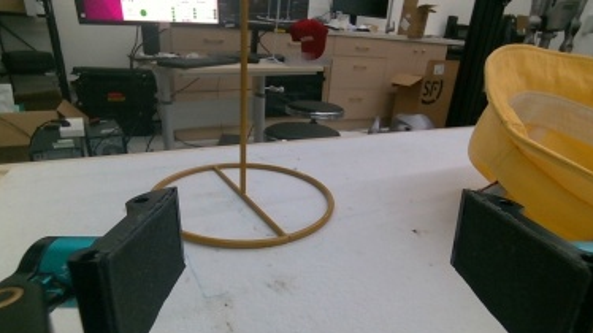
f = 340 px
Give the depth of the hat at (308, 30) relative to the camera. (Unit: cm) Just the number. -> 172.0
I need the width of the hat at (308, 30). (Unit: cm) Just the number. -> 14.3
